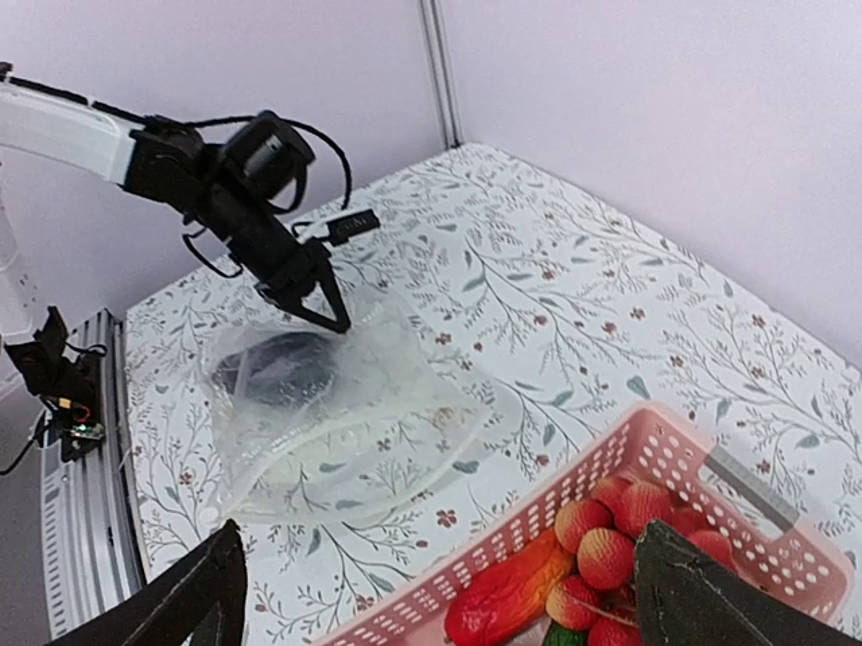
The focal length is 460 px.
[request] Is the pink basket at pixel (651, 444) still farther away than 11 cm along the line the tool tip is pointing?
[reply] yes
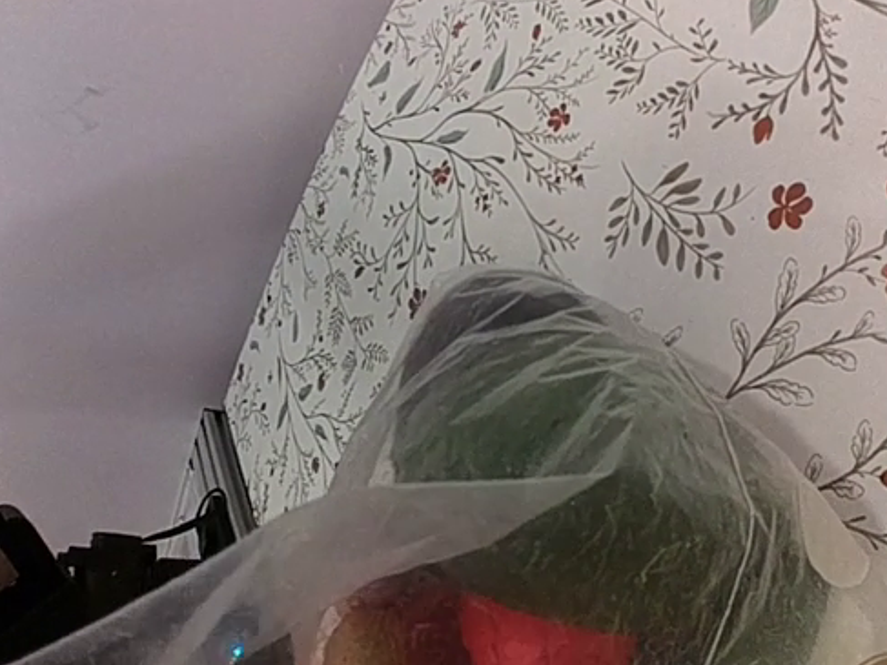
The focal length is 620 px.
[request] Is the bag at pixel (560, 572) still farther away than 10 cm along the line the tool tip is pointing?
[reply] no
